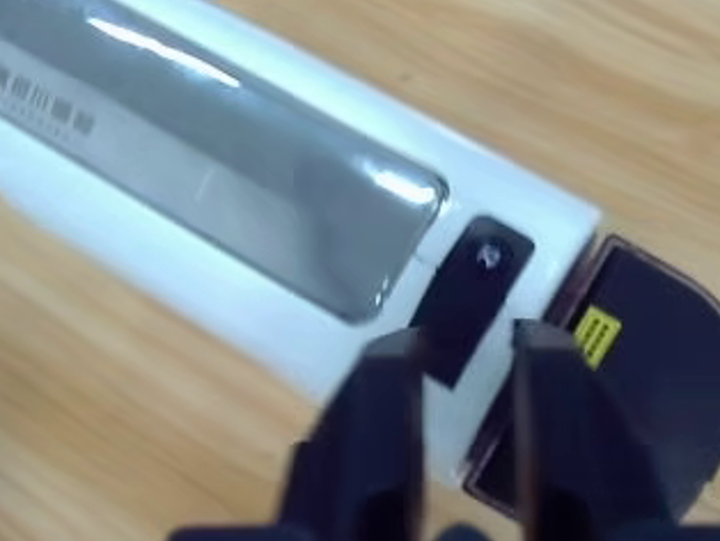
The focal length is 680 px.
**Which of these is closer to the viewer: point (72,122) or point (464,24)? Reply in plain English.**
Looking at point (72,122) and point (464,24), the camera sits closer to point (72,122).

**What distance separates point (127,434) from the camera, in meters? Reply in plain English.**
The camera depth at point (127,434) is 0.433 m.

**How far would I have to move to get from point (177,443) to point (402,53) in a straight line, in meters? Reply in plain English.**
From point (177,443) to point (402,53) it is 0.281 m.

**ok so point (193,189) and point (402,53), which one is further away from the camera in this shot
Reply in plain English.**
In this photo, of point (193,189) and point (402,53), the more distant one is point (402,53).

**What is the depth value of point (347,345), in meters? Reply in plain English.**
The distance from the camera to point (347,345) is 0.197 m.

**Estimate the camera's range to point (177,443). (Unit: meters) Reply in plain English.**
The distance from the camera to point (177,443) is 0.424 m.

